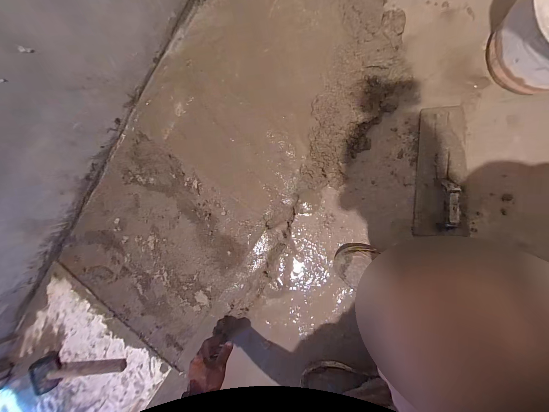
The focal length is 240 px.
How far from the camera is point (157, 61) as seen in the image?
0.66m

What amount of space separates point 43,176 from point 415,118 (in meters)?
0.92

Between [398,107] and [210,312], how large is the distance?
0.72m

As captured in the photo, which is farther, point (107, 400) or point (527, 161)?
point (107, 400)

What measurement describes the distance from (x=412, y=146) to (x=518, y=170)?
21.7cm

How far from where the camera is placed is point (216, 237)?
65.1 cm

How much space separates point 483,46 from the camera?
54.2cm

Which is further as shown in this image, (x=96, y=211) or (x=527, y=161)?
(x=96, y=211)

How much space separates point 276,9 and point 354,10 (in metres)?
0.19

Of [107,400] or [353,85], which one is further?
[107,400]

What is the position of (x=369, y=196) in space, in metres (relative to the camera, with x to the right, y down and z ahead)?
(0.239, -0.024, 0.602)

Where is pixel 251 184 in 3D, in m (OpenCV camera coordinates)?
(-0.060, -0.057, 0.627)

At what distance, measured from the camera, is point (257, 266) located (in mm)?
626

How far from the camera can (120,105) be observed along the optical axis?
650mm

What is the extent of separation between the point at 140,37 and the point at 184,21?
0.14 meters

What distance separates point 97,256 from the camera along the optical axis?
742mm

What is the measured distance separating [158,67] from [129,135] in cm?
21.0

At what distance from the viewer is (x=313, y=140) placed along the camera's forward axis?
0.59m

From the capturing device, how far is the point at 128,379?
0.68m

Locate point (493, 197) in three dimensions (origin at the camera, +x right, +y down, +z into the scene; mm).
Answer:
(495, -19, 538)

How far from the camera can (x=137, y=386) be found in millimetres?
681
